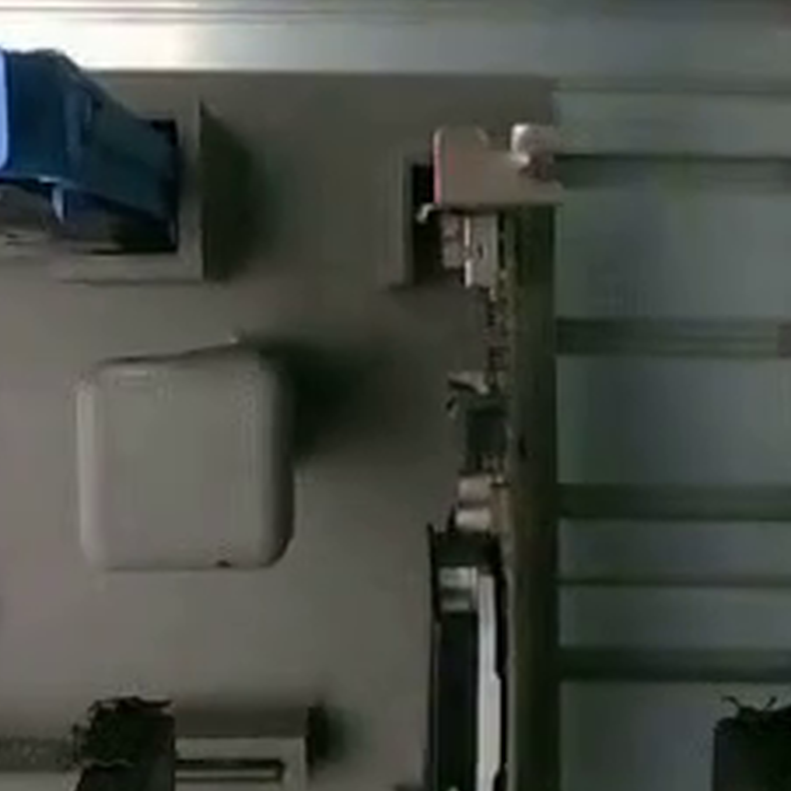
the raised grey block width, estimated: 1.1 inches
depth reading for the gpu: 9.9 inches
